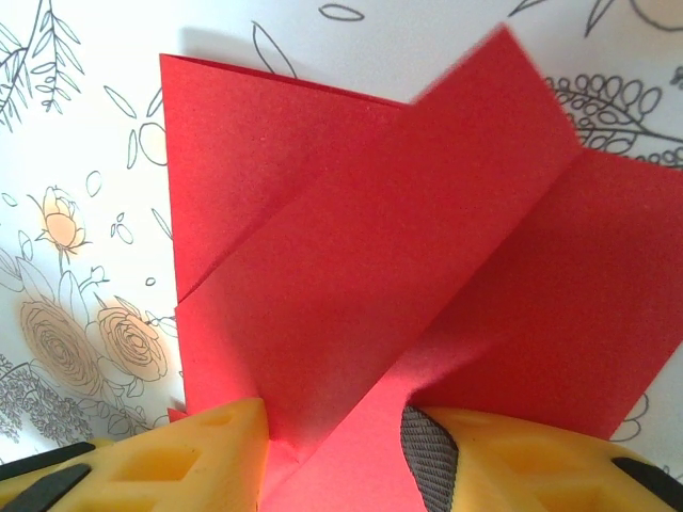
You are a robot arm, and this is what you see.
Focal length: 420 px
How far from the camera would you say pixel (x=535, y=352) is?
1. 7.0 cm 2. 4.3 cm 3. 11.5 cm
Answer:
1
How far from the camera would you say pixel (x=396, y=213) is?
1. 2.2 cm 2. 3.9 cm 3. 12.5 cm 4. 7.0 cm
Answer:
4
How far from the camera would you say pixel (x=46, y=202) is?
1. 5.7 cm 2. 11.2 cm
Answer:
2
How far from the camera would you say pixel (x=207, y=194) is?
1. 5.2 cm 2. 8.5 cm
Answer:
2
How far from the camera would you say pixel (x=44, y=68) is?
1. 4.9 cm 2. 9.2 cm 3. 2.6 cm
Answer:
2
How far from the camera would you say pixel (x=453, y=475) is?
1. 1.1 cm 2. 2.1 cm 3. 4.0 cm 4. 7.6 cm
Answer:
4
